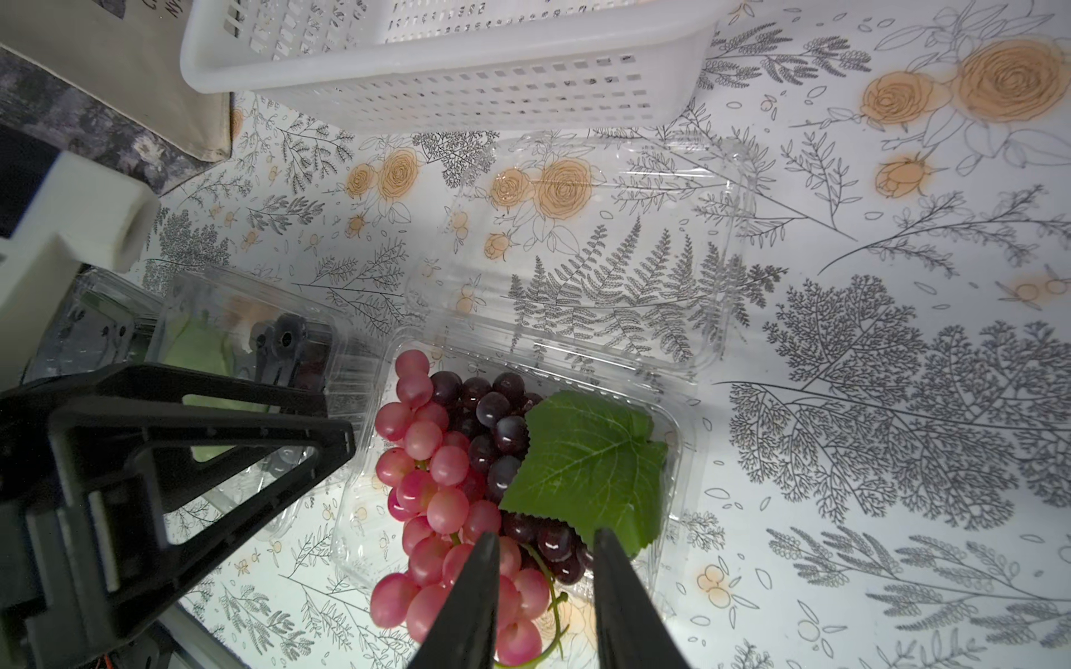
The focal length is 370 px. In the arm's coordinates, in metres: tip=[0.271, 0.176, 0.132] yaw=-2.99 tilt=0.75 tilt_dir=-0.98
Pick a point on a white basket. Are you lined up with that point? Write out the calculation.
White basket: at (377, 66)
Spot straight below the gripper: (595, 505)
Offset right in the image ≈ -0.089 m
Offset up in the image ≈ 0.181 m
Image right, in the arm's axes = (cos(yaw), sin(yaw)) = (cos(-2.99), sin(-2.99)) = (-0.989, -0.151)
Image up, in the arm's axes = (-sin(yaw), cos(yaw)) = (0.151, -0.989)
Move = offset right · image right + offset up · image up = -0.089 · (-0.989, -0.151) + 0.181 · (0.151, -0.989) = (0.115, -0.166) m
Goal = tip + move = (0.271, 0.176) + (0.115, -0.166) = (0.386, 0.010) m
Length of the move = √(0.115² + (-0.166)²) = 0.202 m
Lined up (within 0.02 m)? 0.202 ≥ 0.02, so no
